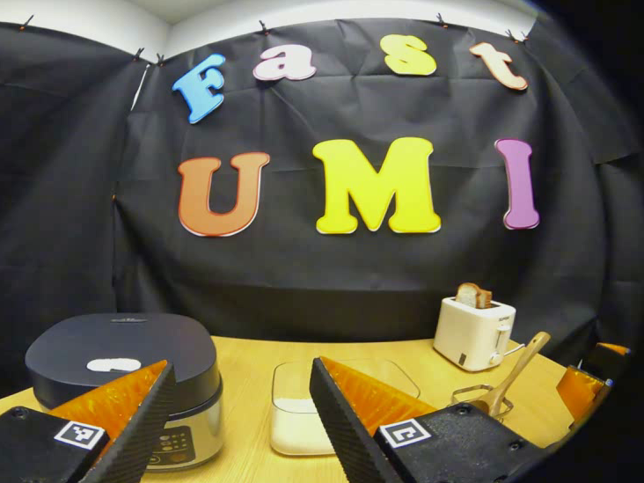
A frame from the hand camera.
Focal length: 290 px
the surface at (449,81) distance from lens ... 66.5 cm
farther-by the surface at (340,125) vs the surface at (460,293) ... 12.2 cm
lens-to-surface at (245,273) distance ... 75.2 cm
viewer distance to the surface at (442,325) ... 62.4 cm
